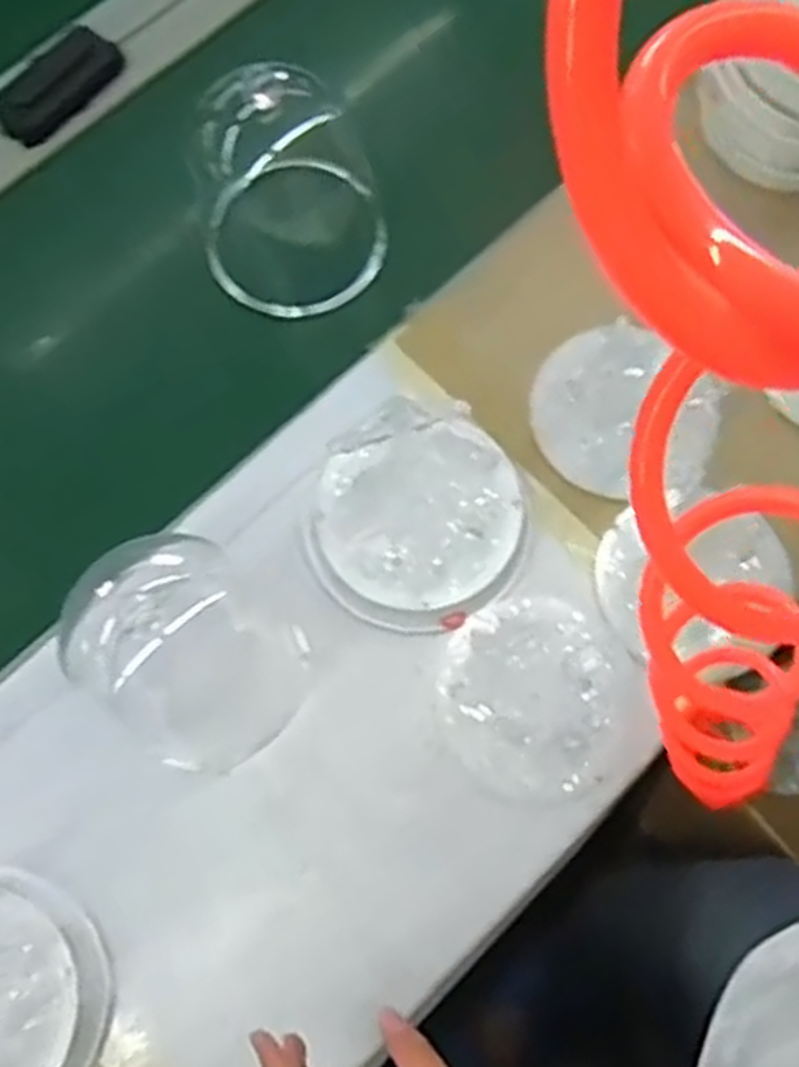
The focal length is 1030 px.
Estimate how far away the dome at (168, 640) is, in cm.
62.0
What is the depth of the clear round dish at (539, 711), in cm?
66.3
